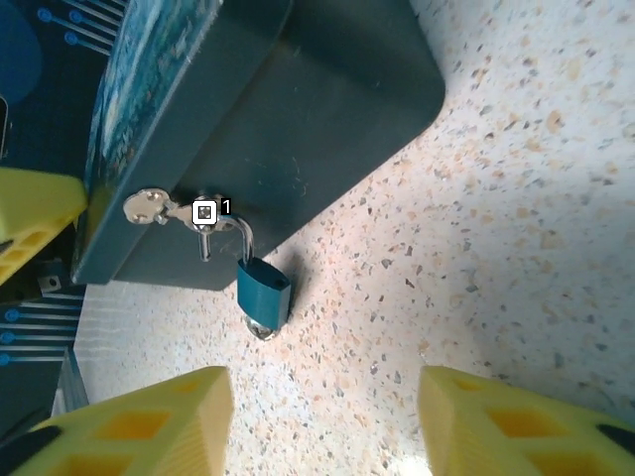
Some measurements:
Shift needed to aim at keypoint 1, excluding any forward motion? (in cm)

4.3 cm to the left and 2.0 cm up.

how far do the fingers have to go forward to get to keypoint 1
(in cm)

That'd be 6.2 cm.

